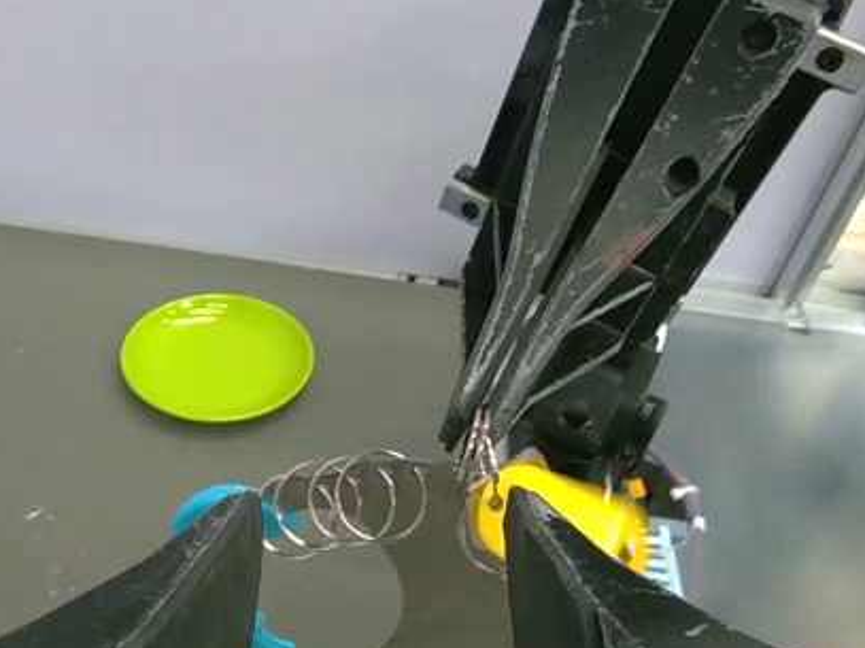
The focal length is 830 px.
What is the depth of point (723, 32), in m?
0.180
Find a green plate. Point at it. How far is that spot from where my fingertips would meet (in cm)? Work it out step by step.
Where the fingertips would meet: pixel (379, 512), depth ≈ 14.9 cm
Green plate: pixel (217, 355), depth ≈ 67.7 cm
Ahead = object depth - fingertip depth = 67.7 - 14.9 = 52.8 cm
Right of the fingertips ≈ -12.8 cm
Down from the fingertips ≈ -5.9 cm
Total distance = √(ahead² + right² + down²) = √(52.8² + (-12.8)² + (-5.9)²) = 54.6 cm
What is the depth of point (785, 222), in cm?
78.4
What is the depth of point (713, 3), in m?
0.182
